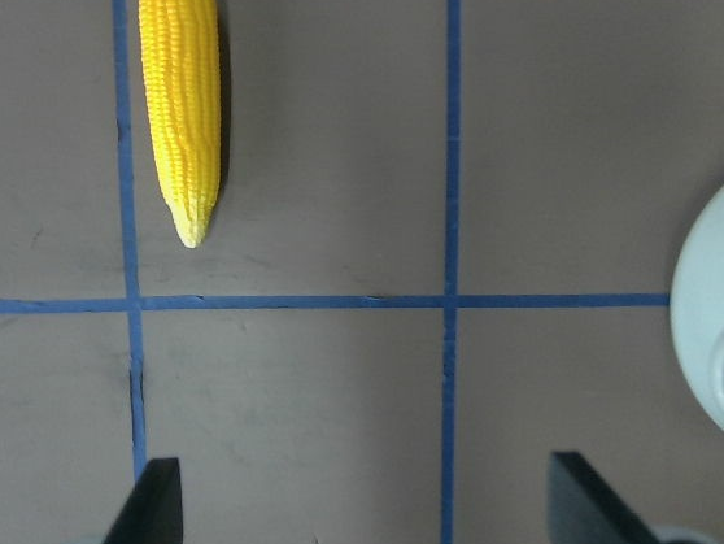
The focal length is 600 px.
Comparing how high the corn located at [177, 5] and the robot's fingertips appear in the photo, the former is higher.
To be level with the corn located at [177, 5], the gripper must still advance 25.0 centimeters.
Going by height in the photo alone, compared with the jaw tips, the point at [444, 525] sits lower.
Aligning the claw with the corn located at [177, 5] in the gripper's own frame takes 10.0 centimeters left and 19.3 centimeters up.
